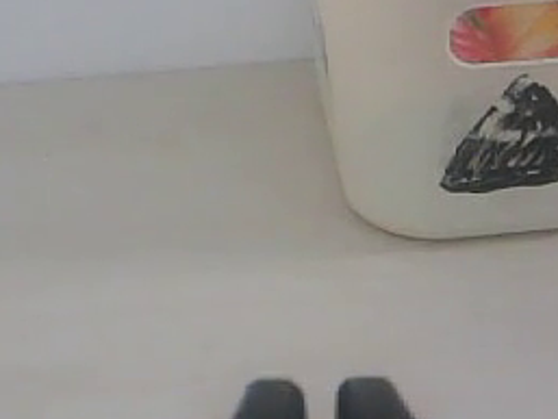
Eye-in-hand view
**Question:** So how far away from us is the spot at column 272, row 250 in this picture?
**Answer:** 50.6 cm

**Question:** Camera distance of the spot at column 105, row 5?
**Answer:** 67.0 cm

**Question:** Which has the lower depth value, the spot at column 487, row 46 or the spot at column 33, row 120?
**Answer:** The spot at column 487, row 46

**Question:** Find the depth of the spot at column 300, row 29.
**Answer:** 68.8 cm

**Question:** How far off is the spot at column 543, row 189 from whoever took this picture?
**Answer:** 47.5 cm

